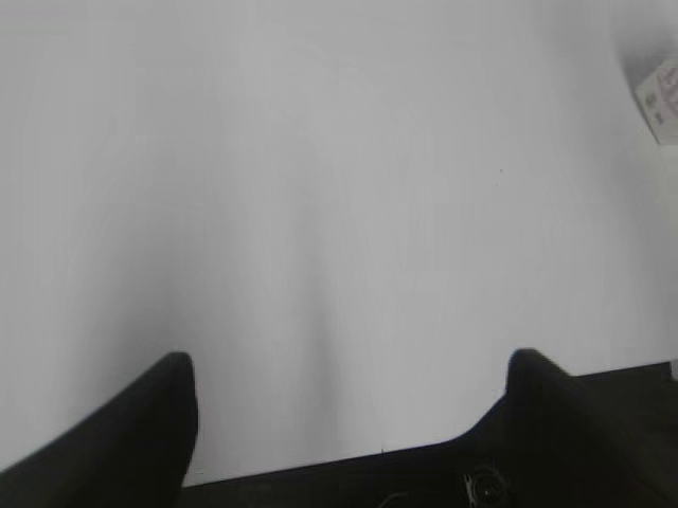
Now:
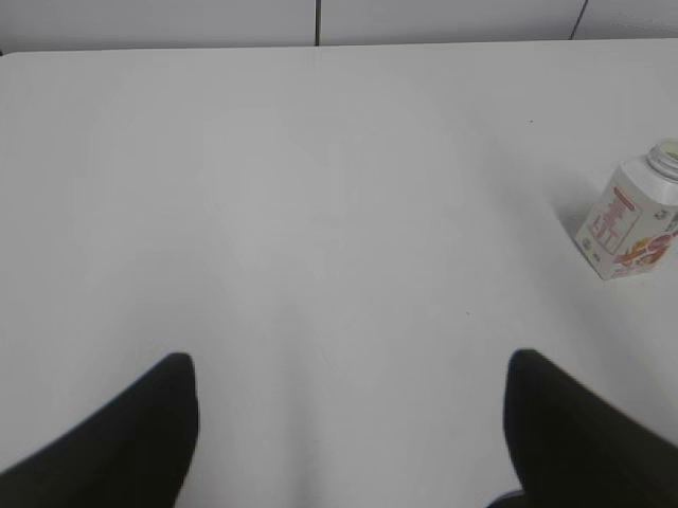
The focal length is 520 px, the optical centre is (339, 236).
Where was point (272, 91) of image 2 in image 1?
out of view
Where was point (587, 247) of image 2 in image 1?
[650, 104]
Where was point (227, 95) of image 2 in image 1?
out of view
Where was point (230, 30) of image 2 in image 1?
out of view
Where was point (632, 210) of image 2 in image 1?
out of view
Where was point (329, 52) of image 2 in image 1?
out of view
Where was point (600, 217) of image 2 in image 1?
[676, 69]
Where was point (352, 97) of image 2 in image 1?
out of view
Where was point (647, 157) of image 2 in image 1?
out of view
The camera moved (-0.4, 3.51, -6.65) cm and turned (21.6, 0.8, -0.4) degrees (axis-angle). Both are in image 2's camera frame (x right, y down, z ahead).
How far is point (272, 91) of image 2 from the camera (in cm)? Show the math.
Match in image 1: out of view, so can't triangulate
Depth by eye ≈ 53.3 cm
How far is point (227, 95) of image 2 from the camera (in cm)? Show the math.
Match in image 1: out of view, so can't triangulate
Depth by eye ≈ 52.4 cm
